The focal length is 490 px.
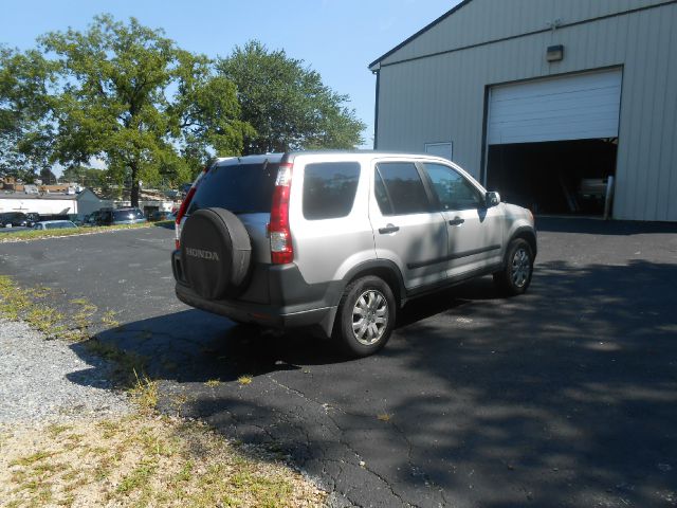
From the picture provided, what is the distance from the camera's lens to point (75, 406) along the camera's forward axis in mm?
3691

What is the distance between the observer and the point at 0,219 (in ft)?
159

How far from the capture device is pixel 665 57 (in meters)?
13.0

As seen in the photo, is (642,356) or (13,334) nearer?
(642,356)

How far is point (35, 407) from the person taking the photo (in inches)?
145

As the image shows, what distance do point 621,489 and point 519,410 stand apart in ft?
2.88

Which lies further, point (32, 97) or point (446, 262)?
point (32, 97)

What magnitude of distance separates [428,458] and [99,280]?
7.36m

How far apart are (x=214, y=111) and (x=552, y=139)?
2656 cm

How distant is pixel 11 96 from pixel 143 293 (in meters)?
37.5

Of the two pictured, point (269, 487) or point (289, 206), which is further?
point (289, 206)

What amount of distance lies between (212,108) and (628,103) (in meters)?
28.6

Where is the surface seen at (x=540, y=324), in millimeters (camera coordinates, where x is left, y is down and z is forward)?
(-2128, 743, 5195)

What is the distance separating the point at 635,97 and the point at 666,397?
12.9 m

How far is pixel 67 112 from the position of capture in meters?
32.6

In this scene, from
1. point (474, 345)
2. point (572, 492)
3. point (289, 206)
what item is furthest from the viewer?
point (474, 345)

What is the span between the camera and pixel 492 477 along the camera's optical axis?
2.61 m

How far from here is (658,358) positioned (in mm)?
4125

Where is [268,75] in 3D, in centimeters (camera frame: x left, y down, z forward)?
(587, -1488, 4106)

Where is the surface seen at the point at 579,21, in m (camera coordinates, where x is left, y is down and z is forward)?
(-7.05, -6.80, 14.41)

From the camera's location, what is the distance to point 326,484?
263 centimetres

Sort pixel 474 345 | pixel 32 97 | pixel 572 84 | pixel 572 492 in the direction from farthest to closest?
pixel 32 97
pixel 572 84
pixel 474 345
pixel 572 492

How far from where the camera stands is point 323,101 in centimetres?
4334
